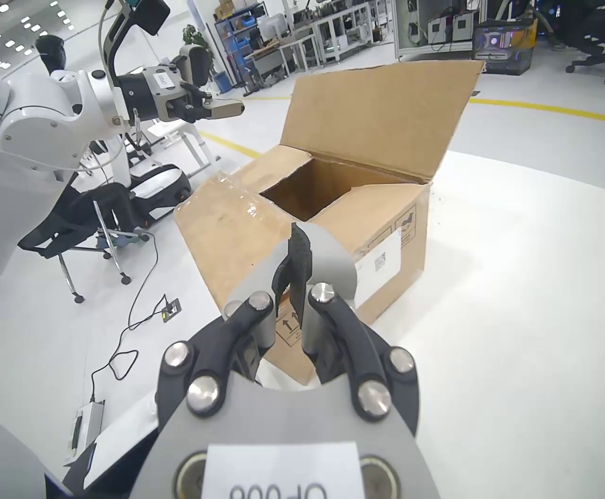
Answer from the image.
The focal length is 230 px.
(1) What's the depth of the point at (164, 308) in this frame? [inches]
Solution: It's 53 inches away.
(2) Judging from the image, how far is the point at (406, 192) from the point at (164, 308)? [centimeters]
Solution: Estimated: 151 centimeters.
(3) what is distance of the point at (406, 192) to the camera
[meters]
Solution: Close to 0.22 meters.
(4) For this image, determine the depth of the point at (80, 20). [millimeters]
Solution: I'd say 4478 millimeters.
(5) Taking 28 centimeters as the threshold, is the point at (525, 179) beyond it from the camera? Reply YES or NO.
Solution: YES
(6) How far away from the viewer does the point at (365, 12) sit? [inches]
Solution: The depth is 151 inches.
